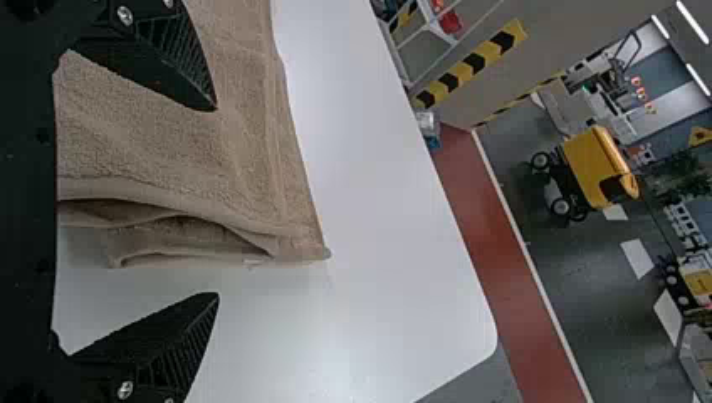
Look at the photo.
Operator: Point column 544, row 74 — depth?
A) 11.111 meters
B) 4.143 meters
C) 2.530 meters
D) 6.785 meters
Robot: C) 2.530 meters
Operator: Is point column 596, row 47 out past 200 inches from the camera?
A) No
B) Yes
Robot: A) No
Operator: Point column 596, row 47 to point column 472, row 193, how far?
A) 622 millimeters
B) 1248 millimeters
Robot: B) 1248 millimeters
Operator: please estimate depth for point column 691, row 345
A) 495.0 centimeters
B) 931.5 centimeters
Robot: A) 495.0 centimeters
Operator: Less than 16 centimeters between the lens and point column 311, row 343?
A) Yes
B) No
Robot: B) No
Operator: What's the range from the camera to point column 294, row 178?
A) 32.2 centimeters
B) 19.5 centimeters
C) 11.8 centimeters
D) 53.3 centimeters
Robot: A) 32.2 centimeters
